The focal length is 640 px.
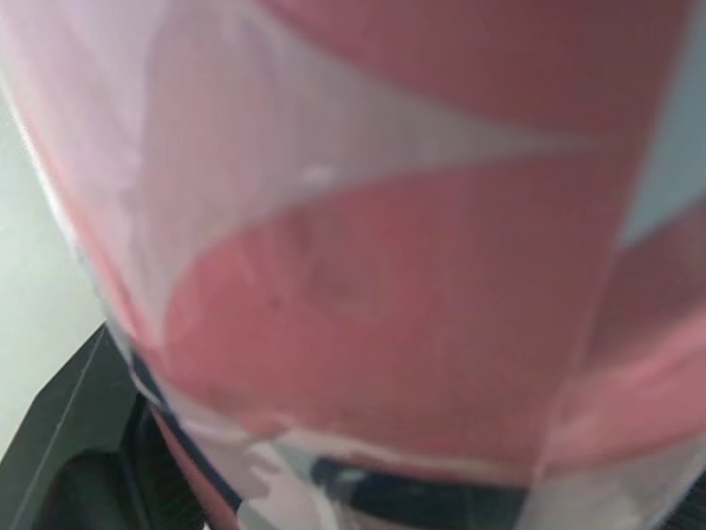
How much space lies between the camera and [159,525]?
0.069 metres

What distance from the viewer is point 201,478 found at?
0.212ft

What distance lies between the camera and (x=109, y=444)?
0.061 m

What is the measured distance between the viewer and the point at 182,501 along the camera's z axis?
2.81 inches

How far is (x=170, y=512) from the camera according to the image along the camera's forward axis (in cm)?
7.0
